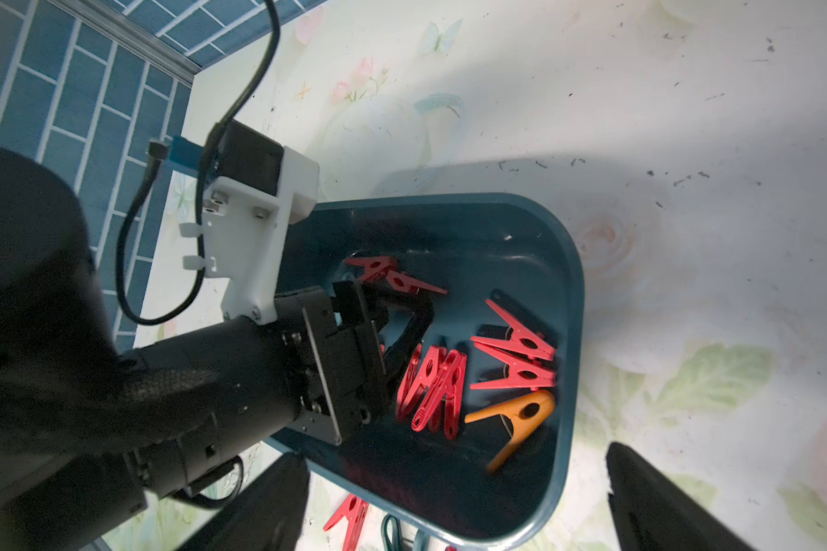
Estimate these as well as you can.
Operator: From the camera's view, which side of the red peg @ <525, 374> should you push, right or left, to slide it away from the red clothespin @ <352, 509>?
Robot: left
Operator: With pixel x growing to the right, is the x of the red clothespin @ <352, 509> minus the x of the orange clothespin @ <516, 409> positive or negative?
Robot: negative
Operator: After rotating the image 180 degrees, would the red peg @ <525, 374> be shown lower than the red clothespin @ <352, 509>?
Robot: yes
